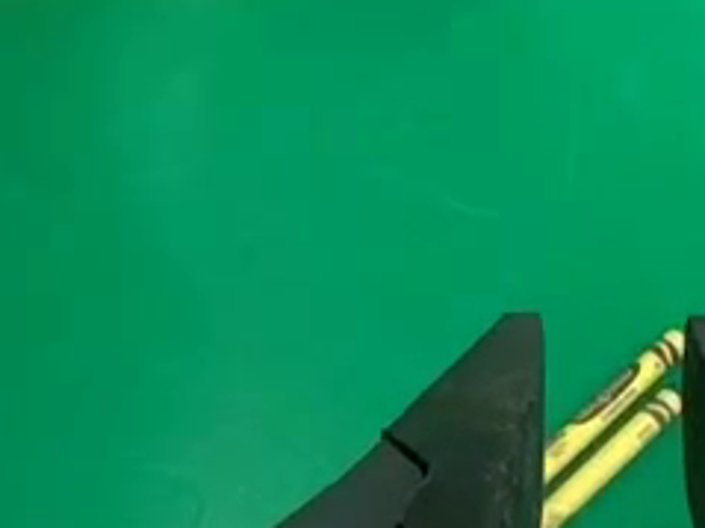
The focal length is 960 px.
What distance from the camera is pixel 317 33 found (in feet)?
1.24

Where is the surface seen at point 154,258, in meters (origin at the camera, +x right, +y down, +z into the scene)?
(-0.063, -0.003, 0.337)

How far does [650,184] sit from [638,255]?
0.097ft

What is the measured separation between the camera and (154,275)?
0.33 m

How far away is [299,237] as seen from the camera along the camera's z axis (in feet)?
1.09

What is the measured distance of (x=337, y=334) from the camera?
0.32 meters

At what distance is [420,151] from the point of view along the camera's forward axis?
345 mm

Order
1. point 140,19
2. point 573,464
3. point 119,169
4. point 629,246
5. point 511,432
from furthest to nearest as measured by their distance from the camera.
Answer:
point 140,19 → point 119,169 → point 629,246 → point 573,464 → point 511,432

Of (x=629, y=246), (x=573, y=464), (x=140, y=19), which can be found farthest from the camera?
(x=140, y=19)

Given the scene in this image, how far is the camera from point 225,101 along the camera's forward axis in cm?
36.5

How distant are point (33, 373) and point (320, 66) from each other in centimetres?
14.5

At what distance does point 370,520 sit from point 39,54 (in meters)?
0.35

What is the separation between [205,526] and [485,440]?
232 mm

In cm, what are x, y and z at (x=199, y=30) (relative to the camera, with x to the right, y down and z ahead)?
(-5.8, -9.1, 38.3)

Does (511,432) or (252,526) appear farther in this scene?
(252,526)

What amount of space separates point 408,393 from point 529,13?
0.537 feet

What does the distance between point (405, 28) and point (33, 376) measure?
0.589 ft

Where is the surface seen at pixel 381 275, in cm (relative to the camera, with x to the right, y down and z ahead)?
(1.1, 0.4, 32.3)

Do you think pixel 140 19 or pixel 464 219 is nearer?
pixel 464 219

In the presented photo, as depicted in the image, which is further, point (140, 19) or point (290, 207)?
point (140, 19)

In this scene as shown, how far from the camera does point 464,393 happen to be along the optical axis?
8.4 centimetres

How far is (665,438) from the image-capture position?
28.5 centimetres

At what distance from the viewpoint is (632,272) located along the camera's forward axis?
1.024 feet
